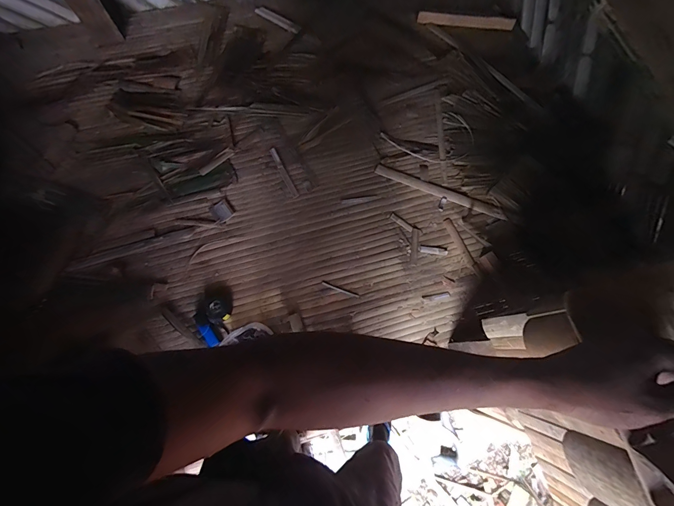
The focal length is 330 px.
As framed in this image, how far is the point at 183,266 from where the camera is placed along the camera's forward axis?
1.13m

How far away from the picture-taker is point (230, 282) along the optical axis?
1.13 meters

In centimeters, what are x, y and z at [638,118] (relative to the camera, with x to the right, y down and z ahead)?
(100.4, -44.9, 108.4)

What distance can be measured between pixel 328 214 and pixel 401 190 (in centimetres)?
29.2

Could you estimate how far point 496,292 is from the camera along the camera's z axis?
1.13 m

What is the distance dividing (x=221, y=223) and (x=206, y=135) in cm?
37.3

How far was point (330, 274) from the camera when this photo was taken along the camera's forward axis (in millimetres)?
1135

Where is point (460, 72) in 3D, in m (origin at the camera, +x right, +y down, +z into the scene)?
(0.528, -0.772, 1.393)

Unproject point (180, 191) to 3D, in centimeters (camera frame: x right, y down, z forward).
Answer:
(-58.4, -22.7, 121.1)

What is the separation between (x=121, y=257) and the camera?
1.12m

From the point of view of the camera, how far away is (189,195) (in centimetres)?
120.3

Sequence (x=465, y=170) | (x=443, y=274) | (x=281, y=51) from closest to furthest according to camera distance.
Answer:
1. (x=443, y=274)
2. (x=465, y=170)
3. (x=281, y=51)

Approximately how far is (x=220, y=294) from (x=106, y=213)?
58.0 cm

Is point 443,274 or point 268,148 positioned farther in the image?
point 268,148

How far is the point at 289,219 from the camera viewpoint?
119.6 cm

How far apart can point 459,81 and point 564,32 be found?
0.42 meters

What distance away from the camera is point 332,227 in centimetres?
118.6

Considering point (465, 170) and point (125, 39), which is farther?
point (125, 39)

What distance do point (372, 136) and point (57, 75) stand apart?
1.38m

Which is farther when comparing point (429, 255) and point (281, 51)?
point (281, 51)

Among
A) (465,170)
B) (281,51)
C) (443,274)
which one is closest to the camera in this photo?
(443,274)

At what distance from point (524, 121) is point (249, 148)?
3.550ft

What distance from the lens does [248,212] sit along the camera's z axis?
3.940 feet
